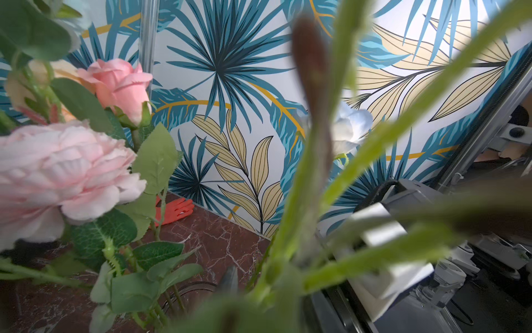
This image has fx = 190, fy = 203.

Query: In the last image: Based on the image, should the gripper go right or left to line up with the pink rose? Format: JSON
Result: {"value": "left"}
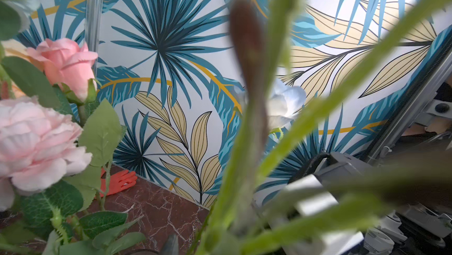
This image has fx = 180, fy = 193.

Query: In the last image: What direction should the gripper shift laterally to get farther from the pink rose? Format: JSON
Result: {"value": "right"}
